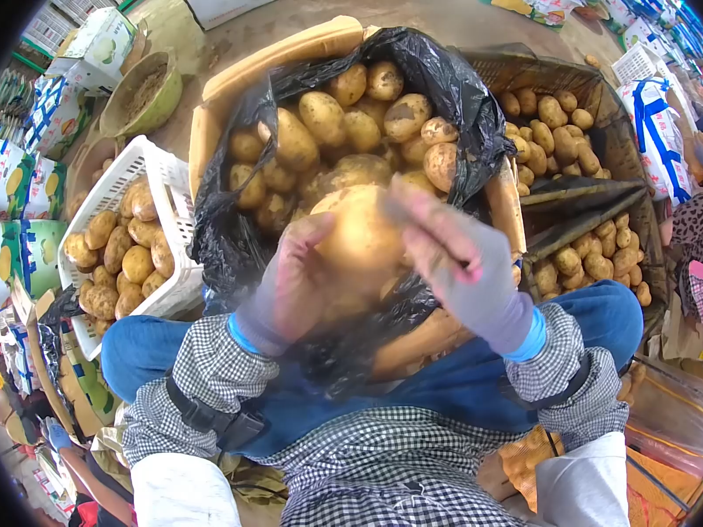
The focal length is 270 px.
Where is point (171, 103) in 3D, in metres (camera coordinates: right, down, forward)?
(-0.655, -0.570, 0.678)

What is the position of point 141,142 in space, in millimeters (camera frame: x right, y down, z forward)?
(-466, -264, 415)

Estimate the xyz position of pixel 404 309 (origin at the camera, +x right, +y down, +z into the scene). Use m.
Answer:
(0.060, 0.053, 0.302)

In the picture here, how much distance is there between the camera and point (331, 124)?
1.193 feet

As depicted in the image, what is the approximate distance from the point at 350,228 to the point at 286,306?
3.21 inches

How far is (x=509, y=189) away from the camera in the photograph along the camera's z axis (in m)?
0.303

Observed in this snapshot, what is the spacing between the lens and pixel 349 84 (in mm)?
357

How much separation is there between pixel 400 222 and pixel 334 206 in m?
0.056

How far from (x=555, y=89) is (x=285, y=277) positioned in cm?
101.6

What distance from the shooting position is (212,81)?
1.125ft

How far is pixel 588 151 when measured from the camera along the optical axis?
0.491 m

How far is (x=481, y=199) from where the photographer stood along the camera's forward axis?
0.352 meters

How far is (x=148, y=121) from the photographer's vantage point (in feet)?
2.065

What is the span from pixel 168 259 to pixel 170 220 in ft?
0.400

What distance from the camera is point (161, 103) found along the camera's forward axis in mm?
618

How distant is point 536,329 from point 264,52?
1.708 feet

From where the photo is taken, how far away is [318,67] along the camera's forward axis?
0.359m

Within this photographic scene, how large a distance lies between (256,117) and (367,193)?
271 mm
